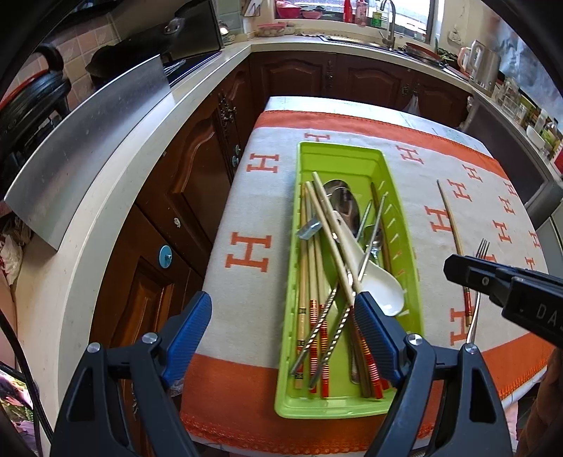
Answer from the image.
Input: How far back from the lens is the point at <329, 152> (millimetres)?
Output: approximately 274 mm
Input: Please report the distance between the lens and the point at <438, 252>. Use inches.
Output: approximately 8.9 in
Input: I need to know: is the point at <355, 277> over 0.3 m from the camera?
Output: no
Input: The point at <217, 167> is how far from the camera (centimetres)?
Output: approximately 53.6 cm
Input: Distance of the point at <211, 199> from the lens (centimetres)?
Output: approximately 50.8 cm
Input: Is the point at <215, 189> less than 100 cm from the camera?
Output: yes
